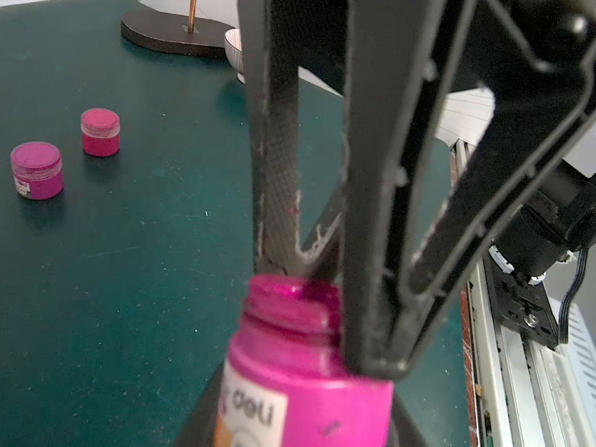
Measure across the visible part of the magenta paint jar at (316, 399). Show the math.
True span ≈ 3.2 cm
Endpoints: (220, 388), (391, 409)
Apparent span = √((391 - 220)² + (409 - 388)²) = 172 px
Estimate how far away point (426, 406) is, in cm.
27.5
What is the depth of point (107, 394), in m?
0.21
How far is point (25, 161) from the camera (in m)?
0.28
